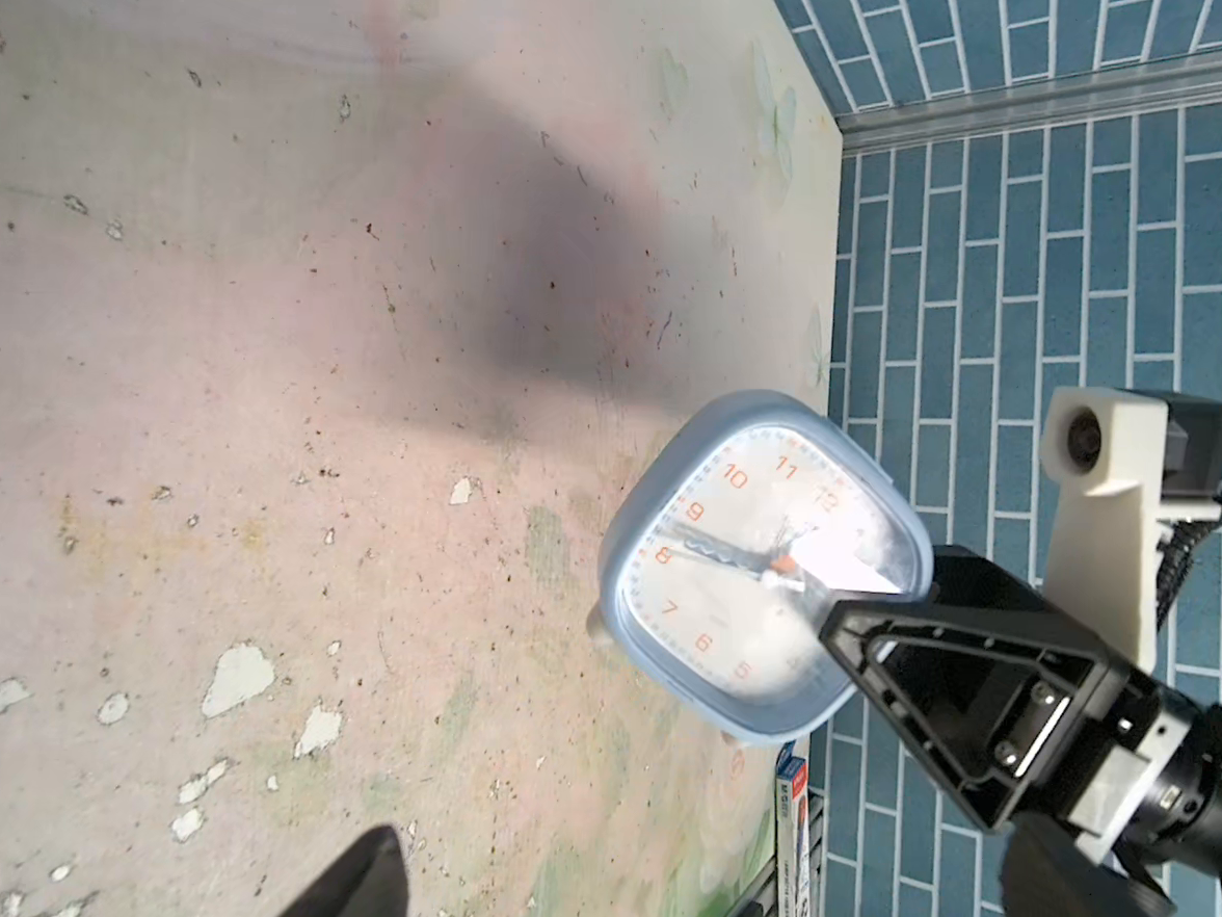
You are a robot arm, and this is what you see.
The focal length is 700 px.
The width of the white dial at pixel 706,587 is 3 in.
